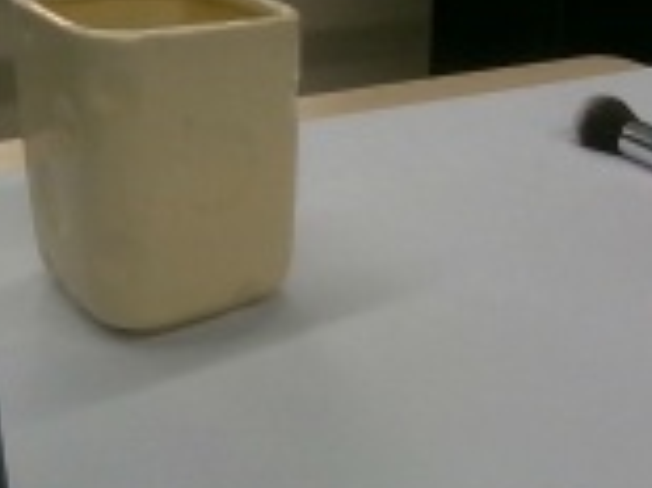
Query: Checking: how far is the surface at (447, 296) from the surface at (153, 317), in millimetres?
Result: approximately 119mm
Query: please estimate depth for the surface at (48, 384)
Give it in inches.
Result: approximately 11.8in
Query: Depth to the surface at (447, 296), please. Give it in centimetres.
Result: approximately 36.6cm
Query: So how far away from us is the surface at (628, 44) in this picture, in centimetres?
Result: approximately 147.5cm
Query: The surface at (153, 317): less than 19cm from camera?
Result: no
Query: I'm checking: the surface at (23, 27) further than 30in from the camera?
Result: no
